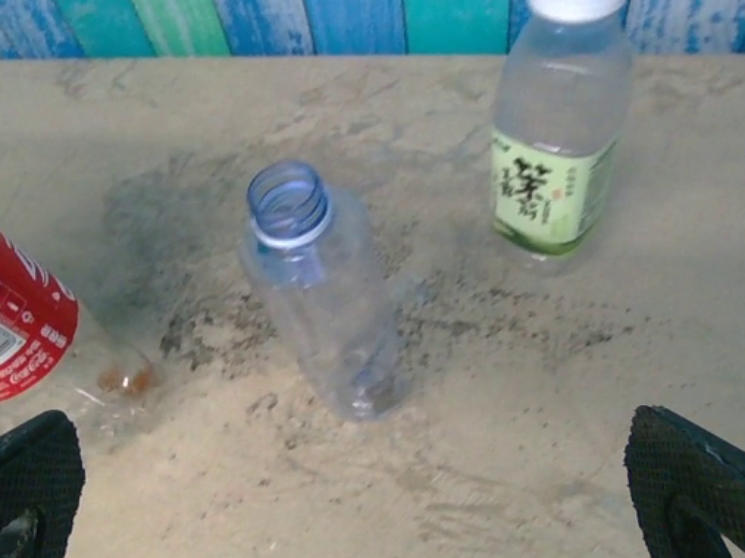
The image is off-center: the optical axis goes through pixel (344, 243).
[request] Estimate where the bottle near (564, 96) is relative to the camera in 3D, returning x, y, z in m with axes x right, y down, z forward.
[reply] (0.102, -0.068, 0.266)
